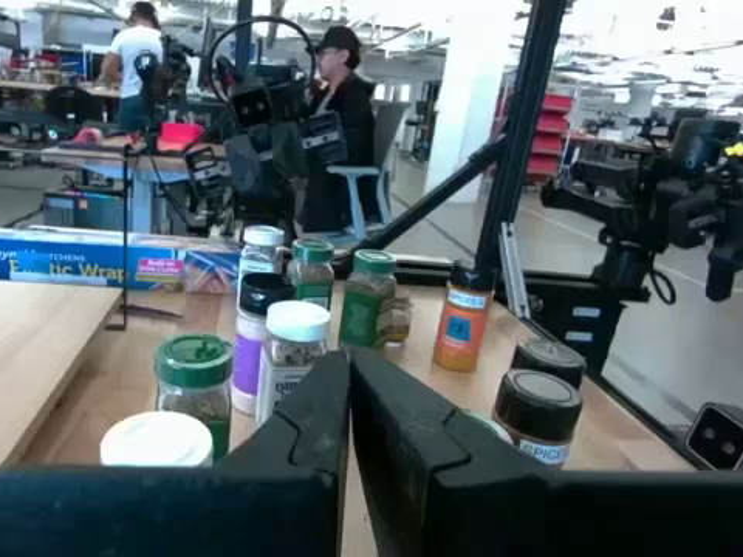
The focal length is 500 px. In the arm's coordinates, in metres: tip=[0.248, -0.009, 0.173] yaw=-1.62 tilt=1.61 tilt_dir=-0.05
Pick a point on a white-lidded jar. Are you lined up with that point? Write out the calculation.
White-lidded jar: pixel (299, 319)
Where the gripper would land, going straight down: below the picture
Offset right in the picture ≈ -0.005 m
Offset up in the picture ≈ 0.205 m
Picture right, in the arm's axes = (cos(yaw), sin(yaw)) = (cos(-1.62), sin(-1.62)) = (-0.049, -0.999)
Picture up, in the arm's axes = (-sin(yaw), cos(yaw)) = (0.999, -0.049)
Move = offset right × picture right + offset up × picture up = -0.005 × (-0.049, -0.999) + 0.205 × (0.999, -0.049) = (0.205, -0.005) m
Goal = tip + move = (0.248, -0.009) + (0.205, -0.005) = (0.453, -0.014) m
Length of the move = √(0.205² + (-0.005)²) = 0.205 m
Lined up (within 0.02 m)? 0.205 ≥ 0.02, so no
